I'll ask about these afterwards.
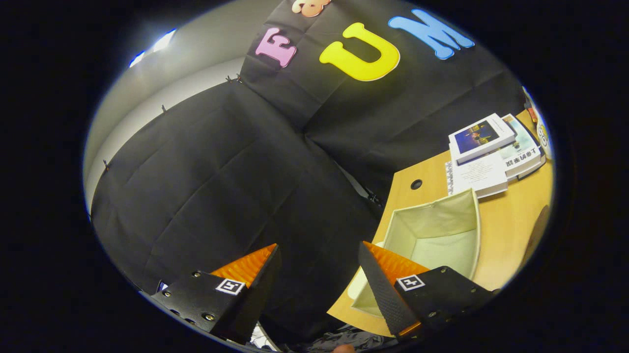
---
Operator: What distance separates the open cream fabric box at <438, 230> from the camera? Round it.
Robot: ~12 inches
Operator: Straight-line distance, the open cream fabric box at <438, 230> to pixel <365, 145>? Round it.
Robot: ~25 inches
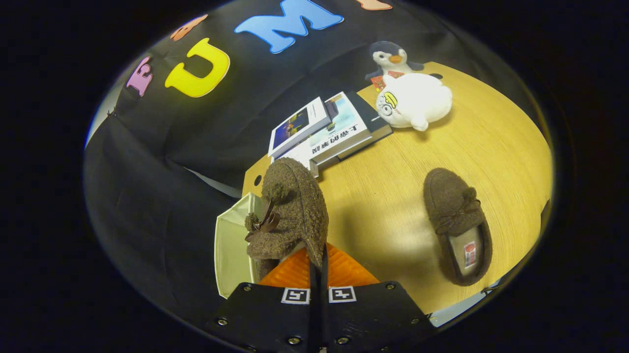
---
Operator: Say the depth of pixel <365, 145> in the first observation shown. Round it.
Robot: ~32 inches
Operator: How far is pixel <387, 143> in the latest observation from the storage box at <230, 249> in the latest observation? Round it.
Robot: ~20 inches
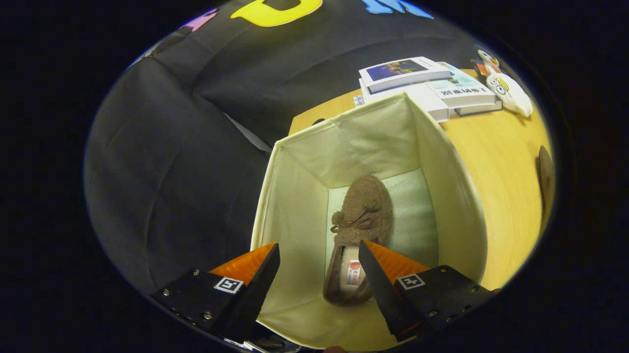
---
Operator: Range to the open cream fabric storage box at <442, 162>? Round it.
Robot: ~5 inches
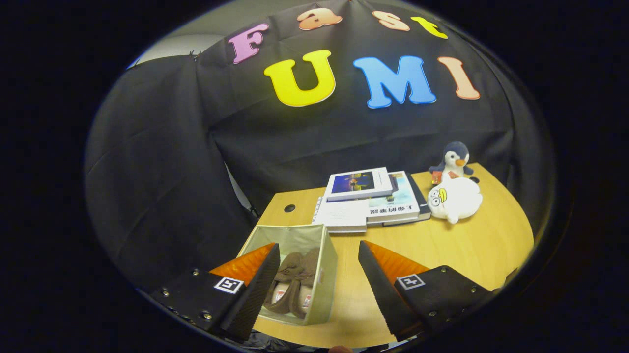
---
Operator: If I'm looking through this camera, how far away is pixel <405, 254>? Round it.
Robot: ~14 inches
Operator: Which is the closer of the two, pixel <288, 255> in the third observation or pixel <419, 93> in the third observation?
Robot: pixel <288, 255> in the third observation
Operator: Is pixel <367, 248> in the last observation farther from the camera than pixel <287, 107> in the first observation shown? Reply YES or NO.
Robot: NO
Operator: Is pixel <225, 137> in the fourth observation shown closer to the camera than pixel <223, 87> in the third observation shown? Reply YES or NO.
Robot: NO
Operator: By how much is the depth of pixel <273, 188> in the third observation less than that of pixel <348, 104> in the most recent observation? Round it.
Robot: 17 inches
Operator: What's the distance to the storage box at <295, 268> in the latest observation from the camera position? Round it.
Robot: ~15 inches
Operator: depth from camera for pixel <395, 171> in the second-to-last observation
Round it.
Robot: ~10 inches
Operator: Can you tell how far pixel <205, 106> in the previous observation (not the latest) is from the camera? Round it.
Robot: ~23 inches
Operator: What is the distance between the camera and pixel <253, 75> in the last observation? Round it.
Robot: ~23 inches
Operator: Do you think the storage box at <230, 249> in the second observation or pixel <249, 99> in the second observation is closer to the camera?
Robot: the storage box at <230, 249> in the second observation
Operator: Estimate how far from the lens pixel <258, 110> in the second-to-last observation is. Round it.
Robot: ~26 inches
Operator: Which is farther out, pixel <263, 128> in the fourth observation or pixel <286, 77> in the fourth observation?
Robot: pixel <263, 128> in the fourth observation
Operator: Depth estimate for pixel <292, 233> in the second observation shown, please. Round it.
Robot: ~5 inches
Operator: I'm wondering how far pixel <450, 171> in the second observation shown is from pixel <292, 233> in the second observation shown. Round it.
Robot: ~10 inches
